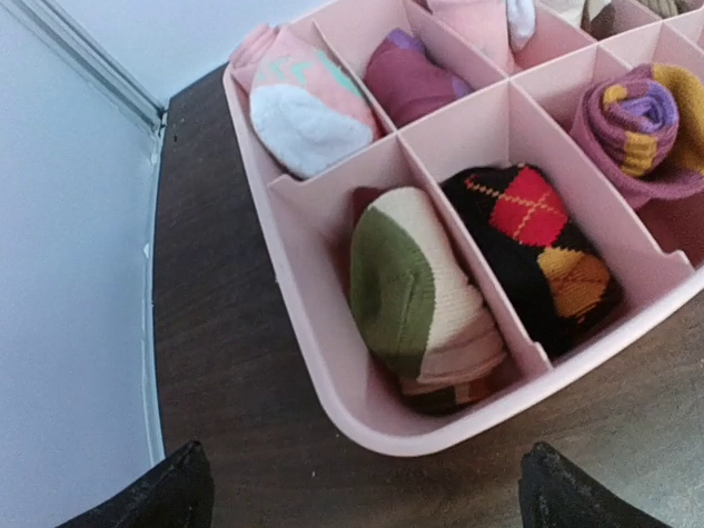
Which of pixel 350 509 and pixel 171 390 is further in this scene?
pixel 171 390

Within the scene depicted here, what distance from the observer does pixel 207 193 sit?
0.969ft

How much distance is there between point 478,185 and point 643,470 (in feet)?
0.541

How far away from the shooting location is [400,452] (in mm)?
91

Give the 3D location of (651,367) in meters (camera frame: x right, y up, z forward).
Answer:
(0.150, -0.051, 0.141)

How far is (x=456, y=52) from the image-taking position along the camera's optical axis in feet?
0.576

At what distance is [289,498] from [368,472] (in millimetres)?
50

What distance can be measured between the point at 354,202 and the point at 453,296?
6.5 centimetres

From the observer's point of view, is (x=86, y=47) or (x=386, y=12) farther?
(x=86, y=47)

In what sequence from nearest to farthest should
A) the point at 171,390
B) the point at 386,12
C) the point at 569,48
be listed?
the point at 569,48 < the point at 386,12 < the point at 171,390

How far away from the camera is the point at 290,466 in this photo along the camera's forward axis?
0.188 metres

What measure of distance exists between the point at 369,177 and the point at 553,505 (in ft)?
0.470

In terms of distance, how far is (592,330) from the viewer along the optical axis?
137 millimetres

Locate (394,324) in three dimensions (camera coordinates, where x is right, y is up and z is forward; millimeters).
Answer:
(16, -22, 138)

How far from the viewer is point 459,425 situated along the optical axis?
0.090 m

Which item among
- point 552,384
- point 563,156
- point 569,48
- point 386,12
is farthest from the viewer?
point 386,12

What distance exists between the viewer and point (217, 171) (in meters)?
0.302

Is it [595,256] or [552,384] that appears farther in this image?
[595,256]

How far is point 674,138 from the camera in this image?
0.309 feet

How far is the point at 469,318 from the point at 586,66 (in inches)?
5.62

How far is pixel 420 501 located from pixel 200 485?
11.8 cm

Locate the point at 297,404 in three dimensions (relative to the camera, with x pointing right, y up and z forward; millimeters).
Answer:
(-31, -79, 200)

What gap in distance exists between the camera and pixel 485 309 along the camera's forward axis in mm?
137
